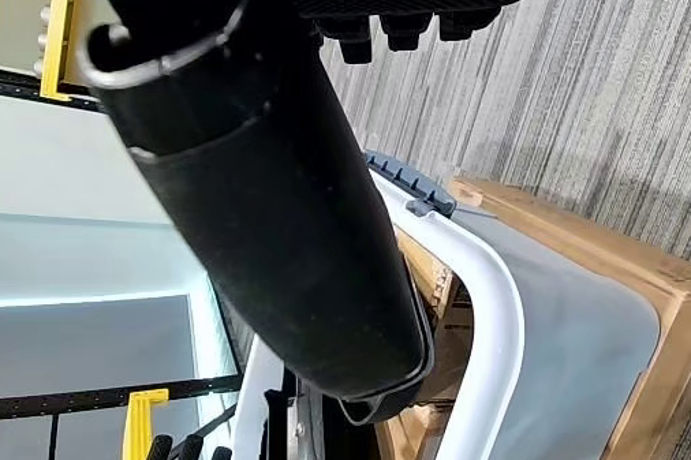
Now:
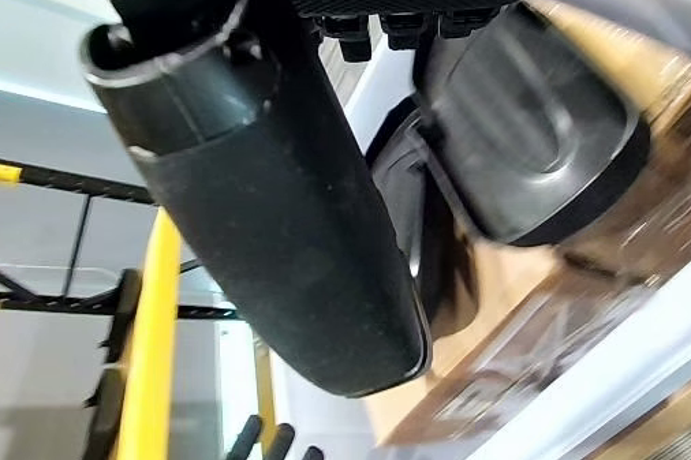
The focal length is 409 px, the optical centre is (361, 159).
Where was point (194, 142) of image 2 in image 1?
on the gripper
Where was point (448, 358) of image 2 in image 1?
out of view
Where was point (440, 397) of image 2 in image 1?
out of view
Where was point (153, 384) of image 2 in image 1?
out of view
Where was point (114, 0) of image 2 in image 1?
on the gripper
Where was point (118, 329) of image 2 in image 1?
out of view
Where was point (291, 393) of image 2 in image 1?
out of view
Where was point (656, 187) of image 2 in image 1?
[465, 340]
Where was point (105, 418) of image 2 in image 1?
out of view
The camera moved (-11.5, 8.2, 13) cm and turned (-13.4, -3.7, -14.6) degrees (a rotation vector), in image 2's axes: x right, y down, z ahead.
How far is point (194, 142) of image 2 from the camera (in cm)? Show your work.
Same point in image 1: it moves with the camera, so can't triangulate
Depth by eye: about 5.4 cm
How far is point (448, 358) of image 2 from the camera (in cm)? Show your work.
Same point in image 1: out of view, so can't triangulate
Depth by eye: about 37.7 cm
